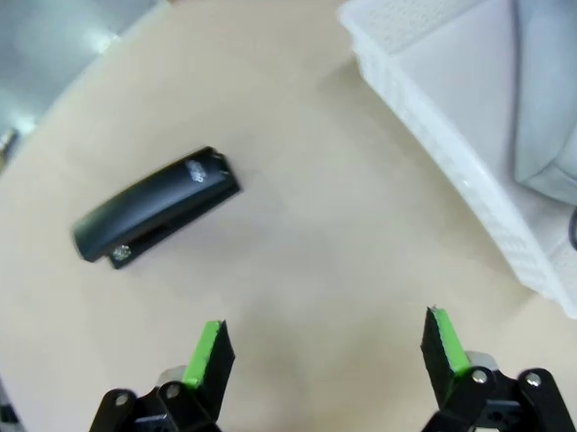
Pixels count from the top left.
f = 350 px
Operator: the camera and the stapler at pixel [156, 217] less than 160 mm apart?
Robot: No
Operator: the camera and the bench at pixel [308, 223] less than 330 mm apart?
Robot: Yes
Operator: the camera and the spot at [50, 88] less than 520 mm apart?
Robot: Yes
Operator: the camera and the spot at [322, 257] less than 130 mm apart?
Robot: No
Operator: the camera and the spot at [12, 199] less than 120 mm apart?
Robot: No
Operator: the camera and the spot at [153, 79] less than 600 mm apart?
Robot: Yes
